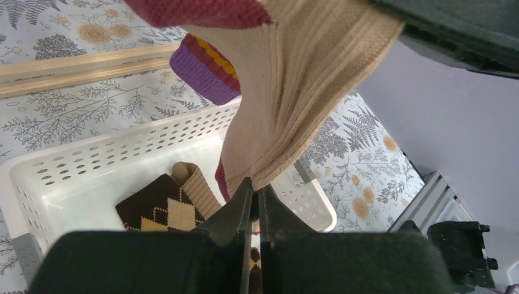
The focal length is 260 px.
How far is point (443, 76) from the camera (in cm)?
57.8
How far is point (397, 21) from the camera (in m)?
0.07
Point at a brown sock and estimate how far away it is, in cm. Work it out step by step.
Location: (186, 173)
Edge pixels: (187, 194), (205, 180)
Span in the image = √((205 - 187)² + (194 - 180)²) = 23 px
Real span ≈ 2.8 cm
Depth = focal length × real span / span in the image = 260 × 2.8 / 23 = 31.7 cm
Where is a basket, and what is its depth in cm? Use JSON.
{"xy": [67, 182], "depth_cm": 28.5}
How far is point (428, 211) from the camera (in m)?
0.57
